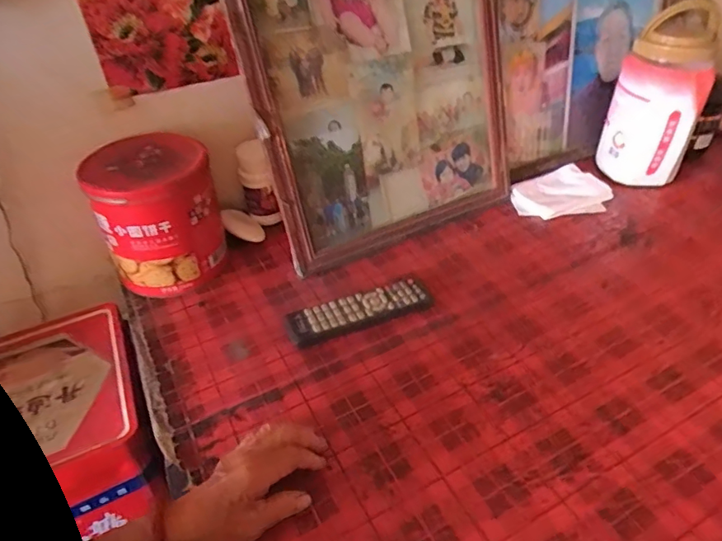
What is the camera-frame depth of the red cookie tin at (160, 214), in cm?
63.7
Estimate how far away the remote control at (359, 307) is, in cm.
60.9
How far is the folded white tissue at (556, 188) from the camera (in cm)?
81.3
